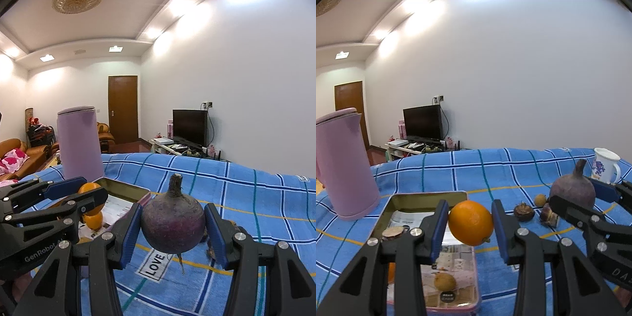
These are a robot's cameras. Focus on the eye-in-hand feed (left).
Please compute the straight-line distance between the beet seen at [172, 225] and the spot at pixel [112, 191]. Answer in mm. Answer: roughly 301 mm
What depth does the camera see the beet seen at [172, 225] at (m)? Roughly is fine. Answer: roughly 0.09 m
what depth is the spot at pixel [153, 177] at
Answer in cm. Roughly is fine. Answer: roughly 40 cm
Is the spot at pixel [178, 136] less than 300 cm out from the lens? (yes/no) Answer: yes
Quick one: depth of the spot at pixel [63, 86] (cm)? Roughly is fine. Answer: roughly 332 cm
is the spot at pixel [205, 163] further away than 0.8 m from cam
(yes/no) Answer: no
